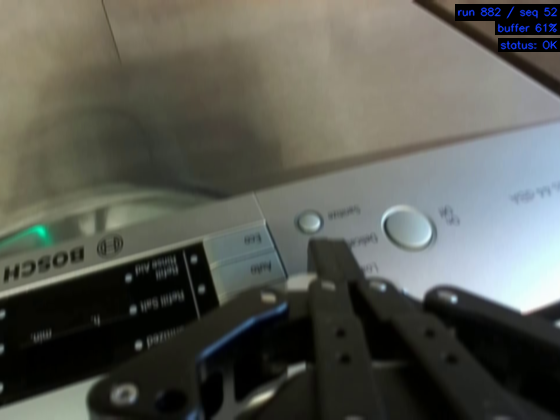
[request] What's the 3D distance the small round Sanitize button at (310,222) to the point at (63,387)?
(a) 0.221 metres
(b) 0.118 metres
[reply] b
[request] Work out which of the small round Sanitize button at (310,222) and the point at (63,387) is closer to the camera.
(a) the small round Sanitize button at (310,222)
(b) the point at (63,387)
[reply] b
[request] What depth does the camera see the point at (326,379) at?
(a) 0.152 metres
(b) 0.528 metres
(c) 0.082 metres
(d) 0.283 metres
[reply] c
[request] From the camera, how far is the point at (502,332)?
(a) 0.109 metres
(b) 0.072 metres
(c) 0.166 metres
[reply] a
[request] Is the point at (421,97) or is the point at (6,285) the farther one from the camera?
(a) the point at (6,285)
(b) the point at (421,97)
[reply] b
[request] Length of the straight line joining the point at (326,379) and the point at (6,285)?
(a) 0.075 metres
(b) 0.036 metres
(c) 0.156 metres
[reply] c
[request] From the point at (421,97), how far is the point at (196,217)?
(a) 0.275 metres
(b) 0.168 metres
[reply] b
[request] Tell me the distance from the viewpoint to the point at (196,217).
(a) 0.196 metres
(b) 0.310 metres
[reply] a
